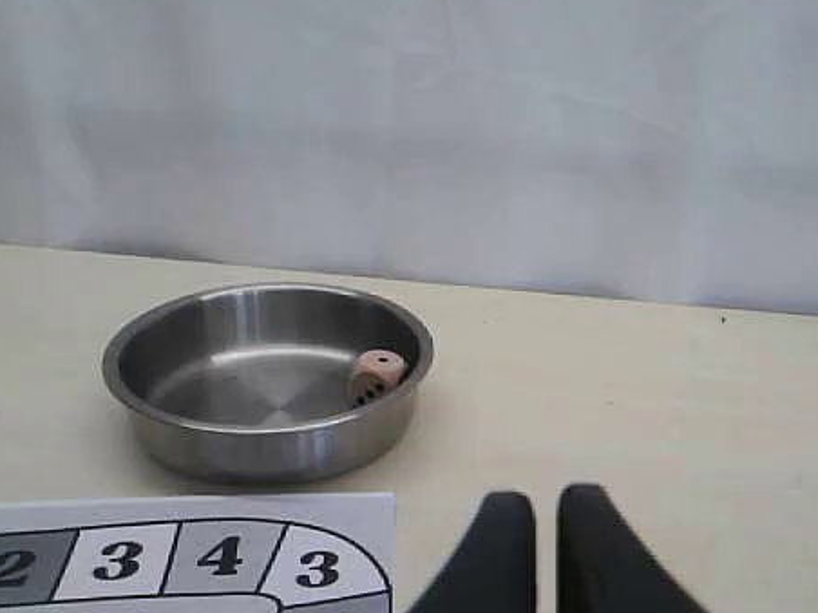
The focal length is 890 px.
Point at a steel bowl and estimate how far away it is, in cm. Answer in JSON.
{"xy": [228, 377], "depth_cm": 55.9}
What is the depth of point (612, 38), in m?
0.63
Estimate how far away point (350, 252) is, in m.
0.72
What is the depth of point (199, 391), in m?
0.54
